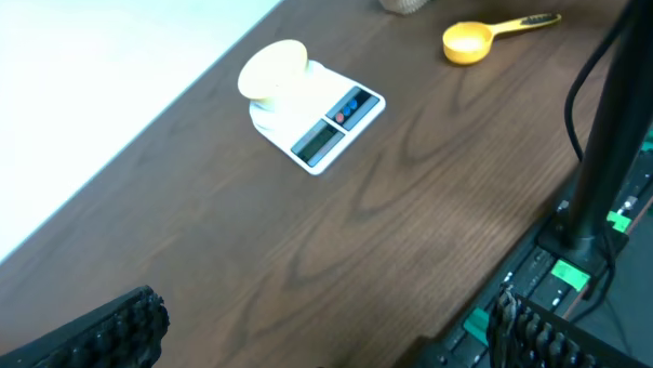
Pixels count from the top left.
How far back from the lens is point [545, 246]?
A: 666 mm
B: 310 mm
=> B
Distance of point [302, 109] from the lens?
A: 546 mm
B: 820 mm
=> A
Tell me how far into the scene point [551, 131] sits, measured from the camera.
A: 392 mm
B: 205 mm
C: 108 mm
D: 747 mm
=> A
How far away does point [484, 192] sit from the point where this was shot?
A: 385 mm
B: 119 mm
C: 214 mm
=> A
What's farther from the viewpoint: point [324, 286] or point [420, 91]?
A: point [420, 91]
B: point [324, 286]
=> A
If I'm looking through this camera, how far away is point [381, 181]?
A: 449 mm
B: 313 mm
=> A
